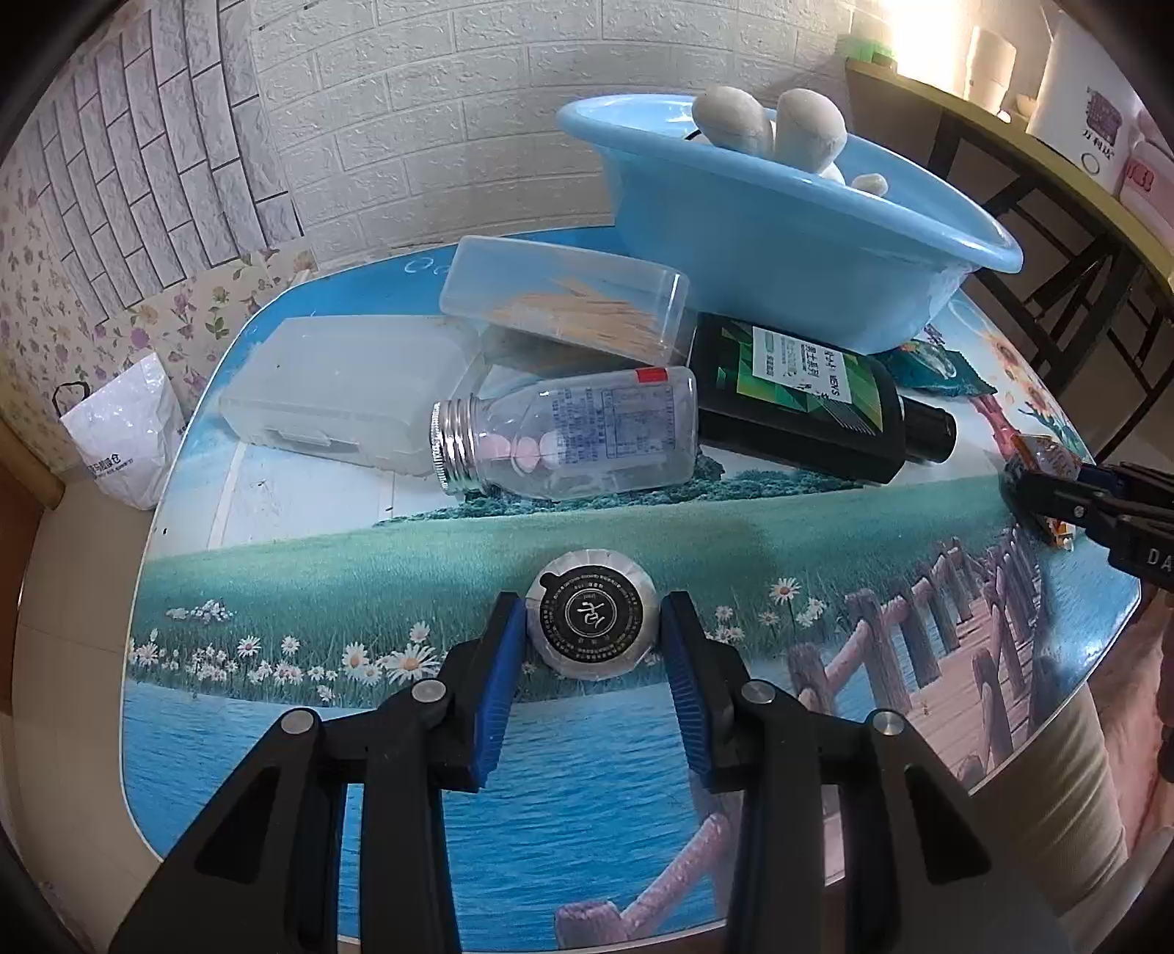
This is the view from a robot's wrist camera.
to get centred horizontally in the frame, the dark bottle needs to go left.
With the camera unmoved, the horizontal direction the light blue basin @ (776, 246) must move in to be centred is left.
the on-screen vertical direction for getting the dark bottle to the black label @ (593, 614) is down
Toward the dark bottle, the light blue basin @ (776, 246) must move in the image in this vertical direction: down.
The horizontal direction the light blue basin @ (776, 246) must move in the image to reach the black label is left.
